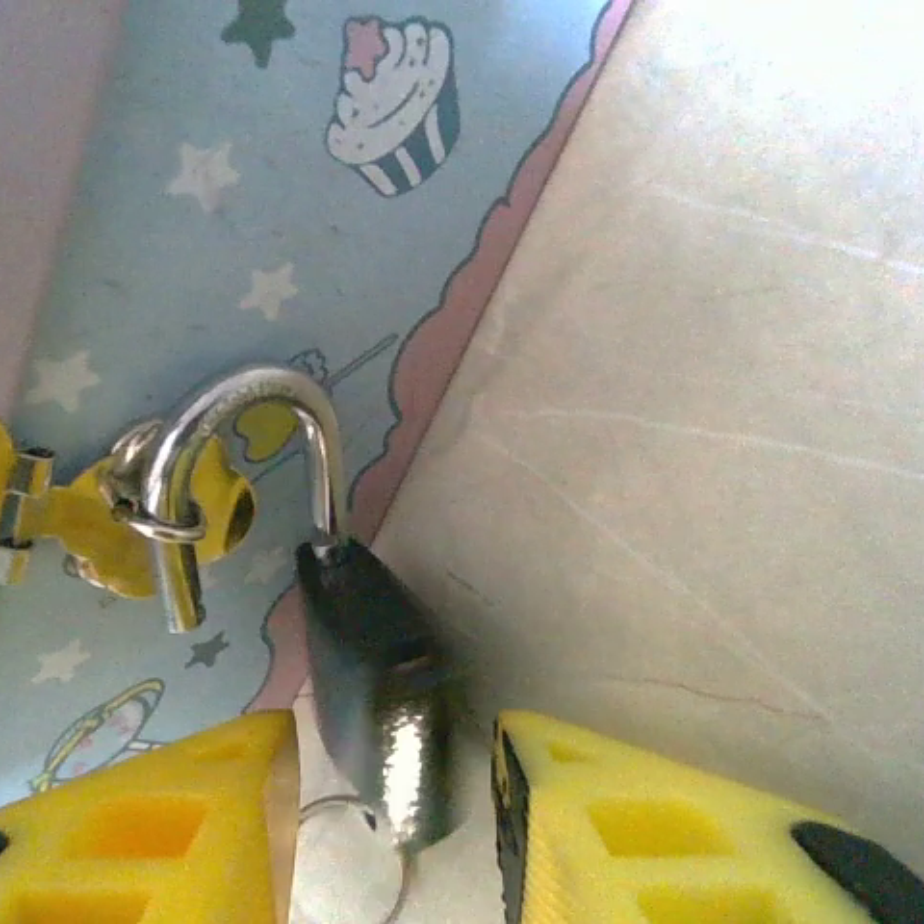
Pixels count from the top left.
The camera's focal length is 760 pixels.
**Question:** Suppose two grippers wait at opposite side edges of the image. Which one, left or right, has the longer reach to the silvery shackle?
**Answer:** right

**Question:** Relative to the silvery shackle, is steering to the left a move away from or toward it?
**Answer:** toward

